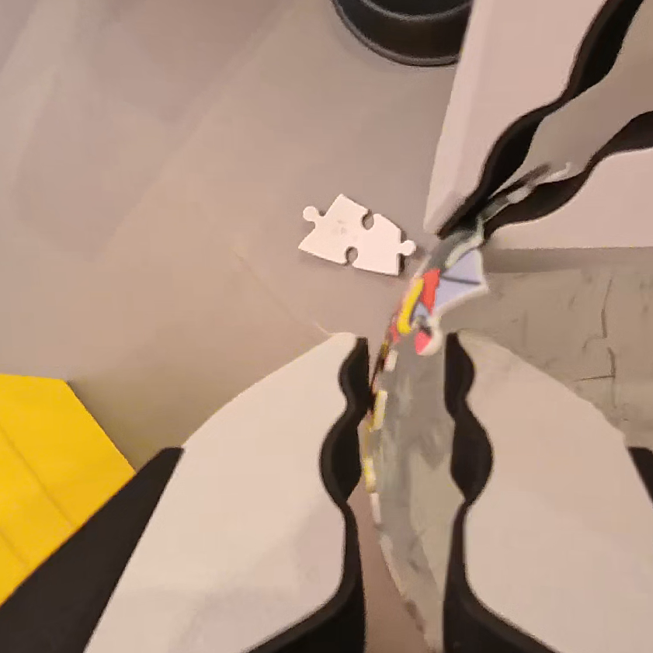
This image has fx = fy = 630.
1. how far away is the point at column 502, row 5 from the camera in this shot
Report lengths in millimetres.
93 millimetres
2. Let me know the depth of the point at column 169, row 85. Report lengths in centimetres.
27.8 centimetres
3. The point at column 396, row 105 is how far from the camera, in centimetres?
23.3 centimetres
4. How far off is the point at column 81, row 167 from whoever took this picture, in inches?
11.7 inches
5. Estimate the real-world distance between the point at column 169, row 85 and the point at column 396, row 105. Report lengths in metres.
0.100 metres
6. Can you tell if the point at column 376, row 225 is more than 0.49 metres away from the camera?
no
